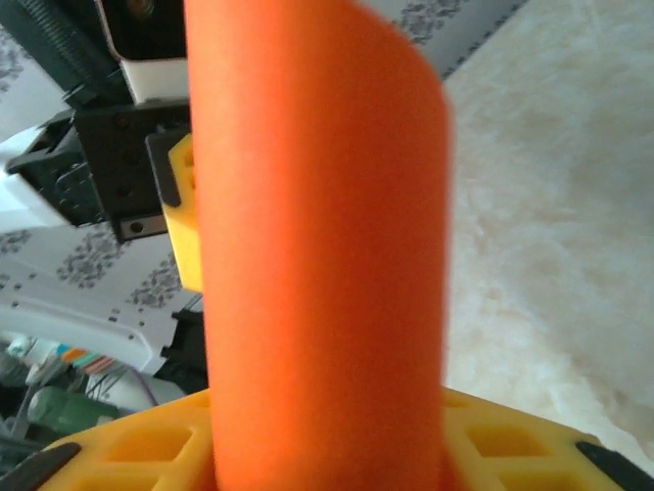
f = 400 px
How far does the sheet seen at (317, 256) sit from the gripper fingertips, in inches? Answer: 2.2
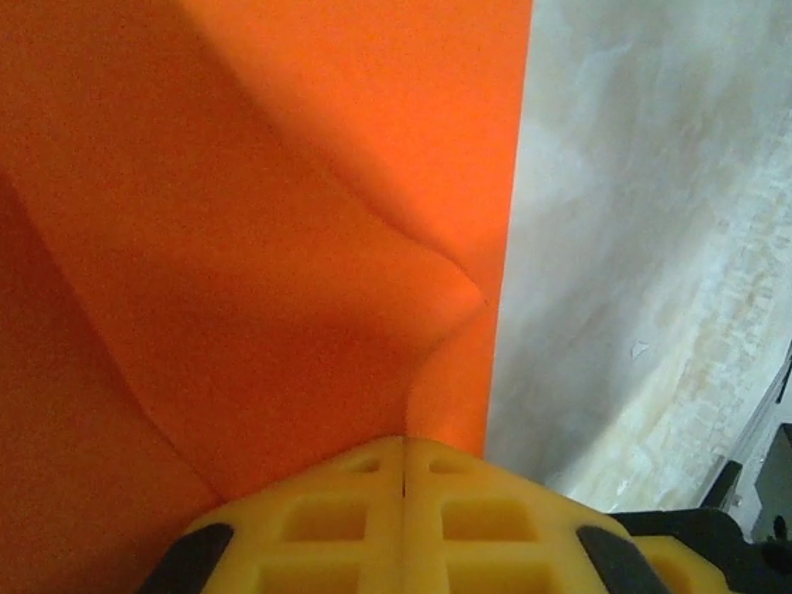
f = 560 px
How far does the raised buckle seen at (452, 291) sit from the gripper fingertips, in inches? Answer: 1.2
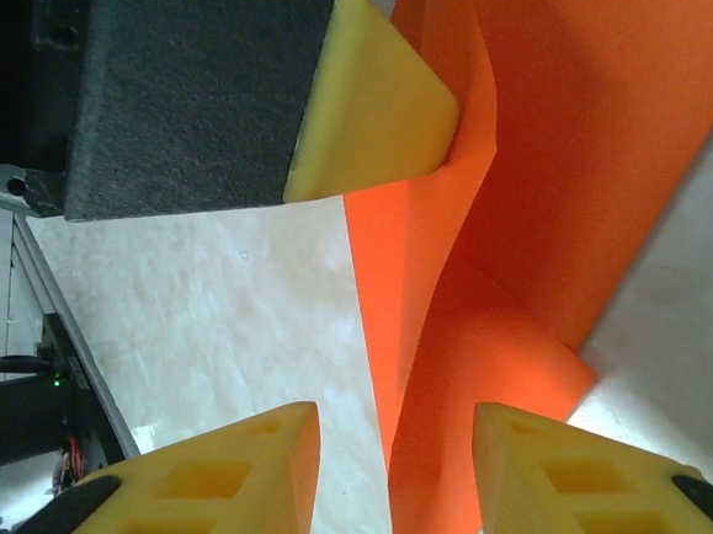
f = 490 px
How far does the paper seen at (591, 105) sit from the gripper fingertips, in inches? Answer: 3.2
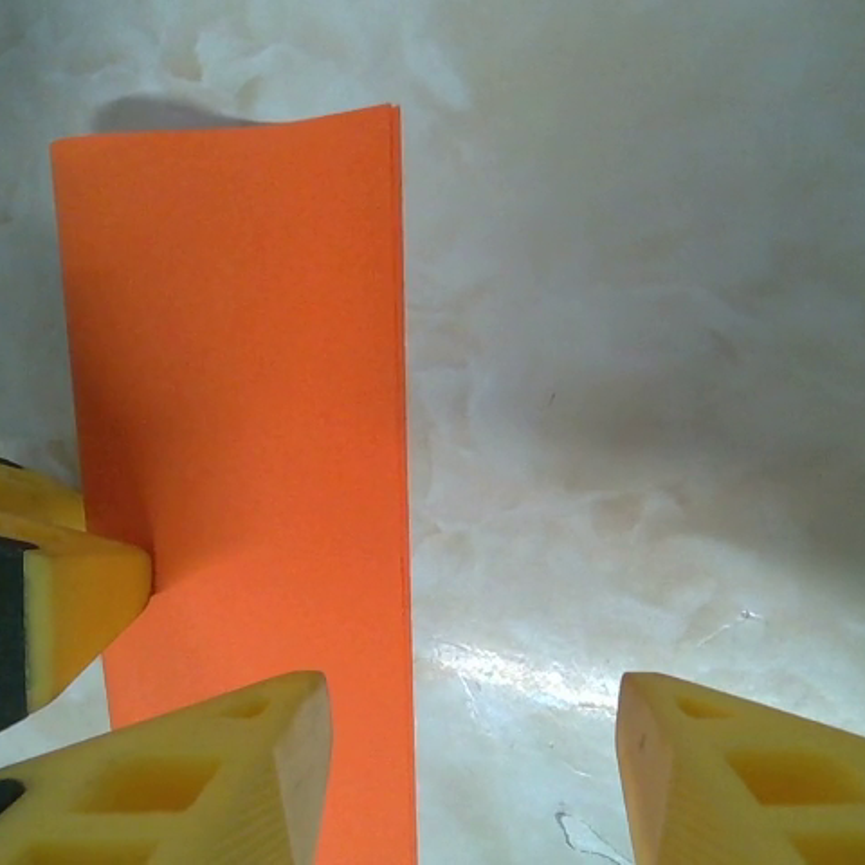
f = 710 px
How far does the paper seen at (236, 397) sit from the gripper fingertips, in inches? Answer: 4.0
